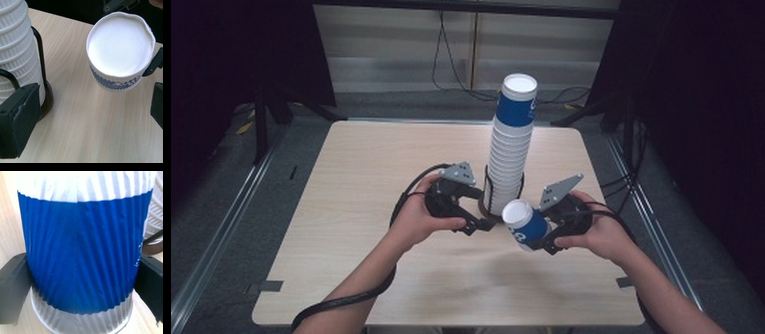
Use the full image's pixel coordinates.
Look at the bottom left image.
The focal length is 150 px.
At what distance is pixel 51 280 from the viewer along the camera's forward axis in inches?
2.58

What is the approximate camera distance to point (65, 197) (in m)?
0.048

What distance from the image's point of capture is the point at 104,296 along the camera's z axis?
68mm

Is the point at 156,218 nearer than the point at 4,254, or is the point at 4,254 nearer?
the point at 156,218

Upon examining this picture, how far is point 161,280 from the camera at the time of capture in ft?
0.237

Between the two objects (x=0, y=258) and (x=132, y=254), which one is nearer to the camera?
(x=132, y=254)

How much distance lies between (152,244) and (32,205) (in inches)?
8.14

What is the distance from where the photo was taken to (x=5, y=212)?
220 mm

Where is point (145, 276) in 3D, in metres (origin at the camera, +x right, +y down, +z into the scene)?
(0.034, 0.013, 0.083)

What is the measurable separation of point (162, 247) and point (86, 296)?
7.82 inches

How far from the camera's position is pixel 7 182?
0.236 meters

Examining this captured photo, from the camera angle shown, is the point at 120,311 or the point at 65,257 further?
the point at 120,311

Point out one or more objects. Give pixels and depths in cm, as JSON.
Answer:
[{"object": "cup", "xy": [80, 249], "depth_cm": 5.5}]

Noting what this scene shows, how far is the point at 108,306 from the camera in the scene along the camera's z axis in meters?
0.072

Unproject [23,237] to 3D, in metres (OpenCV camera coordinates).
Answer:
(-0.087, -0.022, 0.213)

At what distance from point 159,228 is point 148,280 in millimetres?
111

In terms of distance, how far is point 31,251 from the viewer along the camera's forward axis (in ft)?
0.221

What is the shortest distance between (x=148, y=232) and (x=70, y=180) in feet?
0.533
